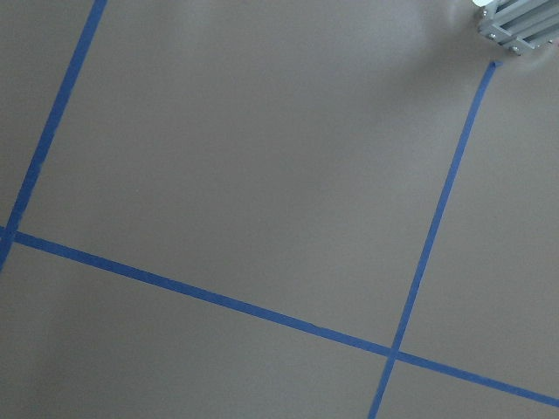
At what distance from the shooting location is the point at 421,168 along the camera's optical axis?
0.448m

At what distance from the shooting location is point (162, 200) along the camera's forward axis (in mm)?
385

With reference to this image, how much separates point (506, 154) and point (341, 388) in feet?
1.070

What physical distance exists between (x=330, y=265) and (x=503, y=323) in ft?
0.761

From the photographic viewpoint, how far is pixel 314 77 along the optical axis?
0.415 m

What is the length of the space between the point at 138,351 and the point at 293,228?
0.623ft

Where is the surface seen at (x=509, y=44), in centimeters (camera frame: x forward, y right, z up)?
(45.1, 25.6, 18.7)

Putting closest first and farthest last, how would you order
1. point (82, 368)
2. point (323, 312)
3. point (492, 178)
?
point (82, 368) → point (323, 312) → point (492, 178)

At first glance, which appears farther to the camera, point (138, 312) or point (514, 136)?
point (514, 136)

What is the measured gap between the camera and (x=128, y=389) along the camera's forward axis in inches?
15.11

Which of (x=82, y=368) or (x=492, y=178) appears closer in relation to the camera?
(x=82, y=368)

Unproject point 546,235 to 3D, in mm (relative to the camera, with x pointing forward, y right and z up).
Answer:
(491, 323, -28)

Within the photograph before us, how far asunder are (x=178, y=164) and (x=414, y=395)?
361 millimetres

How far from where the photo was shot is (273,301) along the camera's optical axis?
41.5 centimetres

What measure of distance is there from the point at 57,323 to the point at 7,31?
0.260 meters

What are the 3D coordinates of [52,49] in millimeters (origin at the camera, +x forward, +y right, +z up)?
(358, -201, 144)

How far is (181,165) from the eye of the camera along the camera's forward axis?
0.388 m

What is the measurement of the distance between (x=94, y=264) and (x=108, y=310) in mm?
45

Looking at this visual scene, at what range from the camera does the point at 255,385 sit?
16.27 inches

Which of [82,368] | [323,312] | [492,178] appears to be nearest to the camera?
[82,368]

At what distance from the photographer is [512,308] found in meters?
0.484

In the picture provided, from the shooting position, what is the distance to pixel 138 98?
0.376 meters
